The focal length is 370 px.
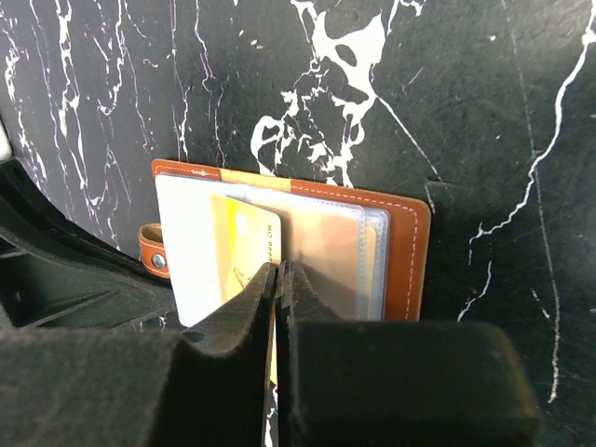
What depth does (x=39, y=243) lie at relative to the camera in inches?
6.87

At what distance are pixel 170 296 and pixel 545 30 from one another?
20.9 centimetres

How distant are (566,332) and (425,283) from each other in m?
0.04

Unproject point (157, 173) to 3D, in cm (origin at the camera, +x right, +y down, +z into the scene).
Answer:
(-7.9, -3.0, 20.5)

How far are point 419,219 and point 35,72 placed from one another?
12.60 inches

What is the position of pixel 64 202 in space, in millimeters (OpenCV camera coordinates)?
(-214, -22, 332)

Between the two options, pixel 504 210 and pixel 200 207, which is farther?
pixel 200 207

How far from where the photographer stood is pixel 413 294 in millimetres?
126

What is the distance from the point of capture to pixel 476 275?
4.54 inches

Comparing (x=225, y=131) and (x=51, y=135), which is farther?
(x=51, y=135)

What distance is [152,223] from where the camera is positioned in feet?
0.78

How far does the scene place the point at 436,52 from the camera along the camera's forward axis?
0.10m

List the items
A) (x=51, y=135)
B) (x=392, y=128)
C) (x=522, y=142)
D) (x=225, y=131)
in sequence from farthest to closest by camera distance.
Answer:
(x=51, y=135)
(x=225, y=131)
(x=392, y=128)
(x=522, y=142)

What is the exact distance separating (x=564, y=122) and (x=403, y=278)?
64mm

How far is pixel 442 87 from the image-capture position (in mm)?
105

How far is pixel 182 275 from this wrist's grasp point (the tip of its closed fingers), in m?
0.08

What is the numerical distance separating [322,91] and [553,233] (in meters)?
0.09

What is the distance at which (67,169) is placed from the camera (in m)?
0.30

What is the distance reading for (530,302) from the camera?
10.7 centimetres

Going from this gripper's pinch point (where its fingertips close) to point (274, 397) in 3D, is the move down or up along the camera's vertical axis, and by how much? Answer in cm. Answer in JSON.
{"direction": "down", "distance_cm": 8.0}

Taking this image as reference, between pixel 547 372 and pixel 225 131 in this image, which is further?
pixel 225 131

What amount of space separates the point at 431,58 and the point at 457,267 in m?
0.07

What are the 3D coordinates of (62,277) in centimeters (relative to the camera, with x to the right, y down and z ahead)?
(-12.2, 2.6, 18.8)

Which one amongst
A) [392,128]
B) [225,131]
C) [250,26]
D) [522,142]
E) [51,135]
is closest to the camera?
[522,142]

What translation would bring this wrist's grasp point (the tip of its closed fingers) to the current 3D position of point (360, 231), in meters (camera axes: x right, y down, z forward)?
(0.030, -0.015, -0.022)

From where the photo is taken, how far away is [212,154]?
17.9 centimetres

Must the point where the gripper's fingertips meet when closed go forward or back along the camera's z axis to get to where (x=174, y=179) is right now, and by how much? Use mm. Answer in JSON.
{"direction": "forward", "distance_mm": 36}
